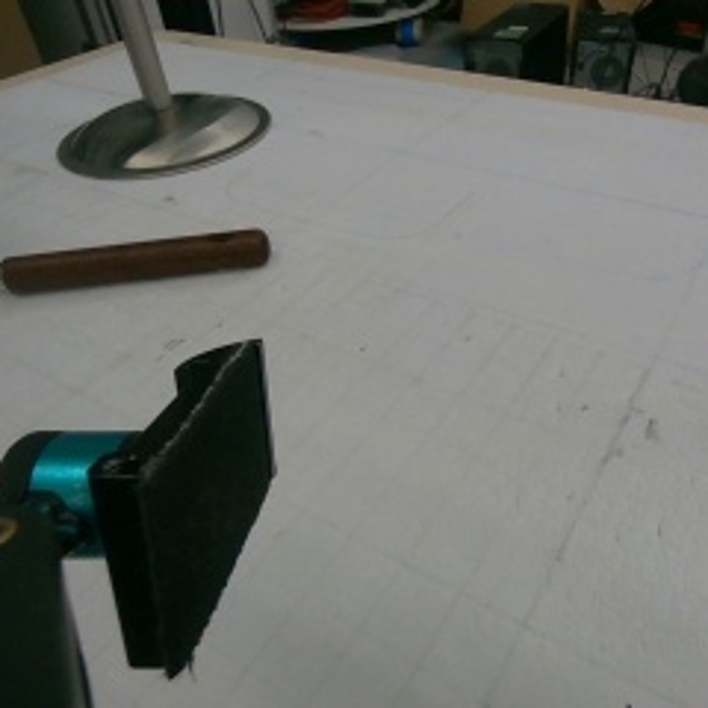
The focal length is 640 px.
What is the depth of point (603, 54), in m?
1.654
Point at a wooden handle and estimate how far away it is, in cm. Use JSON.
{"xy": [237, 249], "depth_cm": 31.1}
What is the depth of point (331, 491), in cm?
21.4
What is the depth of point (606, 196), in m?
0.362
